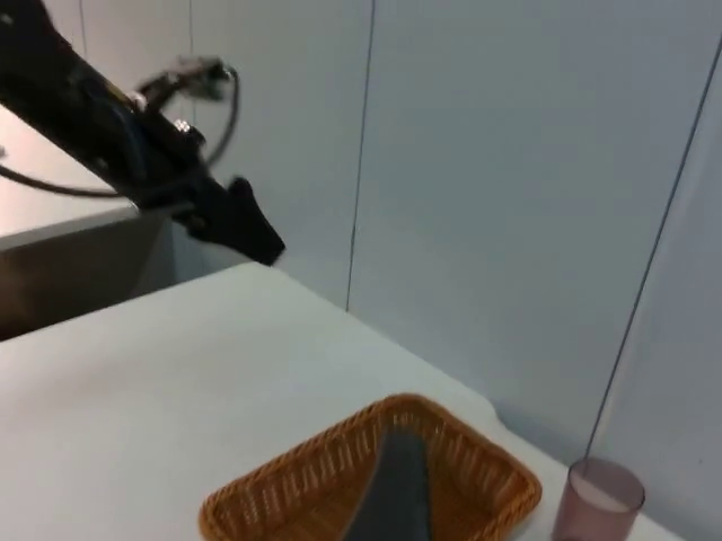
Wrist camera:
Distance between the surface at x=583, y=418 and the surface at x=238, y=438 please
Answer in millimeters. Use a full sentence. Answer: The surface at x=583, y=418 and the surface at x=238, y=438 sit about 393mm from each other.
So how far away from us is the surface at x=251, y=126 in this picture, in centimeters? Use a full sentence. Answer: Measured from the camera, the surface at x=251, y=126 is 109.7cm away.
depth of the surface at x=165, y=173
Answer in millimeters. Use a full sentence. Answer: The camera is separated from the surface at x=165, y=173 by 481mm.
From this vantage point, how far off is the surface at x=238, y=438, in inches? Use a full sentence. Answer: The depth of the surface at x=238, y=438 is 30.8in.
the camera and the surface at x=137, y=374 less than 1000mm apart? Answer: Yep.
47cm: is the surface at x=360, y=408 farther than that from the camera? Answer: Yep.
